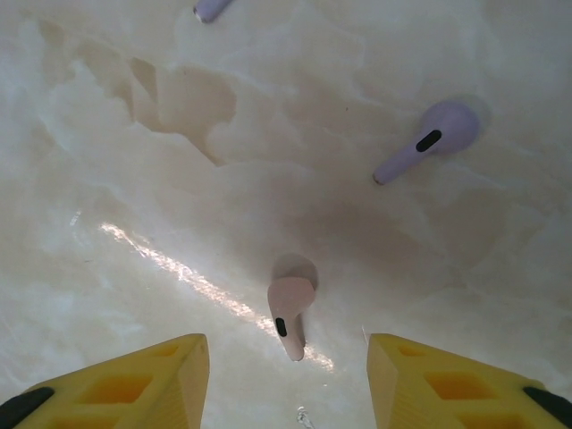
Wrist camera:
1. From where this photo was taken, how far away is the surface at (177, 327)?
5.4 inches
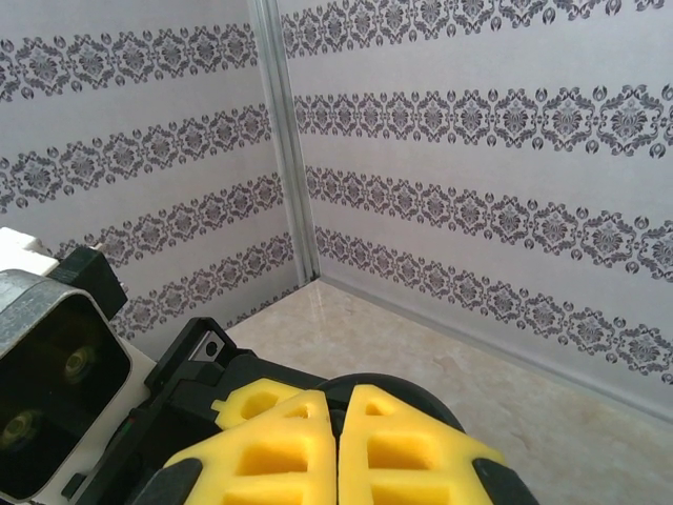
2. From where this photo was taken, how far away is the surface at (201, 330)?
6.7 inches
